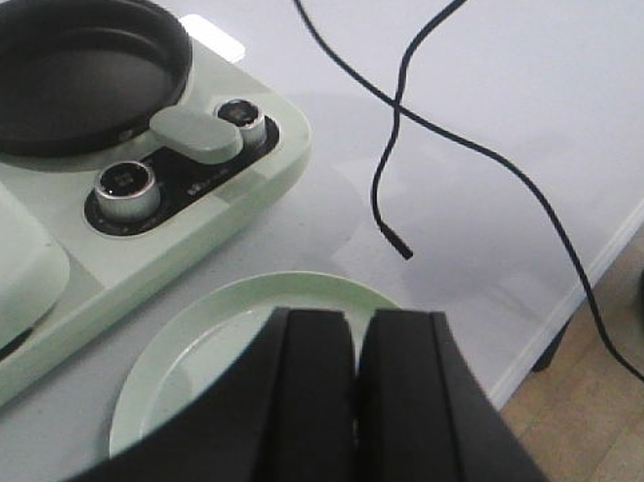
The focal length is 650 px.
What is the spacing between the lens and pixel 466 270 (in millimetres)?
447

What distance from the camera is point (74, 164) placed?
418 millimetres

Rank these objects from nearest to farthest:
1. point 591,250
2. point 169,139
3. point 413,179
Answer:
point 169,139 → point 591,250 → point 413,179

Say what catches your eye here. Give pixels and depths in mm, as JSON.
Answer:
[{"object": "pale green plate", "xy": [199, 345], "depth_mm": 401}]

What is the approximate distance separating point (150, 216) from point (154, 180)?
21 millimetres

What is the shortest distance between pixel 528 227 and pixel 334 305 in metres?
0.161

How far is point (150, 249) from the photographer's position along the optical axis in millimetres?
380

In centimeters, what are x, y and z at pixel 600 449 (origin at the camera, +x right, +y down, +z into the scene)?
(50.7, 37.9, 119.4)

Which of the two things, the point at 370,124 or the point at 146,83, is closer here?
the point at 146,83

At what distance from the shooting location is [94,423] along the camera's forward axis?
0.378 m

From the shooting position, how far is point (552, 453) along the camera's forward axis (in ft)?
3.901

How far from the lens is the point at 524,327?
421mm

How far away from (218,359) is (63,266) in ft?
0.343

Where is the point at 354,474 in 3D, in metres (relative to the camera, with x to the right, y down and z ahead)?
(0.004, 0.026, 0.075)

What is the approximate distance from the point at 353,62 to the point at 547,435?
89.9cm

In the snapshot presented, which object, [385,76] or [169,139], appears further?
[385,76]

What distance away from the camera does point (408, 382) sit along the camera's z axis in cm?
8.8

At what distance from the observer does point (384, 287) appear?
437mm
